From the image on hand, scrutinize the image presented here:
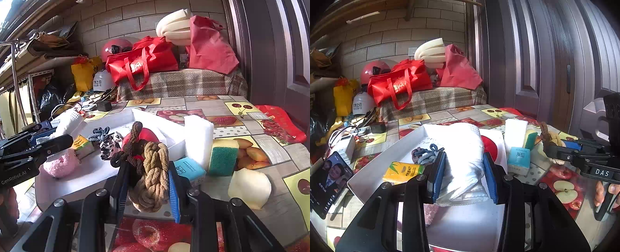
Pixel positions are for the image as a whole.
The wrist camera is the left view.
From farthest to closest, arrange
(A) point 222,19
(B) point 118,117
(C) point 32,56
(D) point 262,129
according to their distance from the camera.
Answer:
(A) point 222,19 → (C) point 32,56 → (B) point 118,117 → (D) point 262,129

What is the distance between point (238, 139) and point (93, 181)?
1.060 feet

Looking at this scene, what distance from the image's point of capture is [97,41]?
102.4 centimetres

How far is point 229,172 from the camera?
0.20 meters

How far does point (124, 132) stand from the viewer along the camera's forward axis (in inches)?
15.50

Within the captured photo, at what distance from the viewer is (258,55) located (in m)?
0.56

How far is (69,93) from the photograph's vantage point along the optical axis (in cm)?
94.0

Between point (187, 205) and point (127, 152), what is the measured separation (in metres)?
0.07

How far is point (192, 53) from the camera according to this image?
686mm

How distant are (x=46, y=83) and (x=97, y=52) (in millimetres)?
540

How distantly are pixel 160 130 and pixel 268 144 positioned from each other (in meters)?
0.27

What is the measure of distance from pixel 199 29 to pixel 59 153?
78.3cm

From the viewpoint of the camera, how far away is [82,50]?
106.8cm

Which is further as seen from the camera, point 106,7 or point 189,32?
point 106,7

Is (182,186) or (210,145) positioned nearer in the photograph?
(182,186)

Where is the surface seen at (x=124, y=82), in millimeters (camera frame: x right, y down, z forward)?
(-179, -257, 806)

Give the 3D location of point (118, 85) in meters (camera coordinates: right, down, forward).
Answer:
(-0.219, -0.242, 0.829)

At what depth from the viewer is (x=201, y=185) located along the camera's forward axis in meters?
0.20

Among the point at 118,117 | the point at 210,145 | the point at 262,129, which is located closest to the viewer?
the point at 210,145

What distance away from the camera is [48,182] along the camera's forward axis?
20.7cm

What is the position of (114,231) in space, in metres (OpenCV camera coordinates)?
(-0.048, 0.131, 0.141)

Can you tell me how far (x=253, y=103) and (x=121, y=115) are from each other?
0.70m

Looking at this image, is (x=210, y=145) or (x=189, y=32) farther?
(x=189, y=32)
